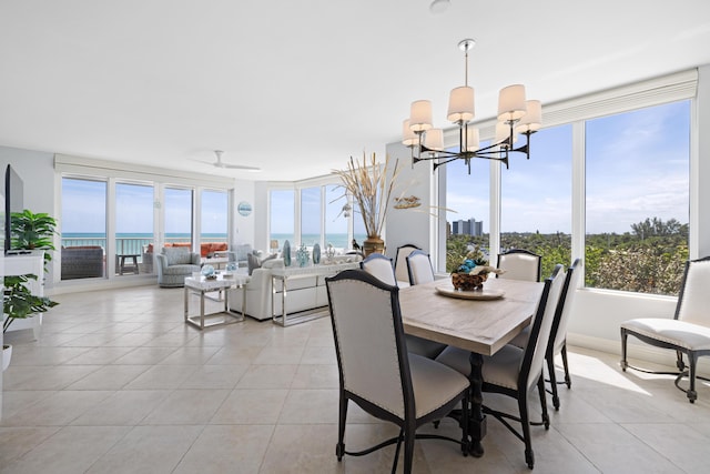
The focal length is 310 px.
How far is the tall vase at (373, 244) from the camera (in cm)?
377.9
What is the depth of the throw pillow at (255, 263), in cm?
441.0
